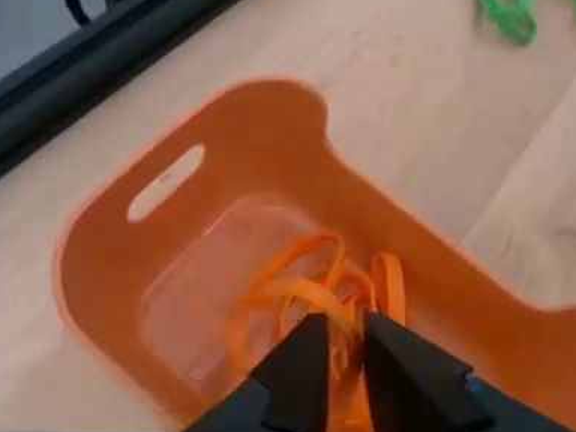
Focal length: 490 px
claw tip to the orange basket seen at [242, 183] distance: 95 mm
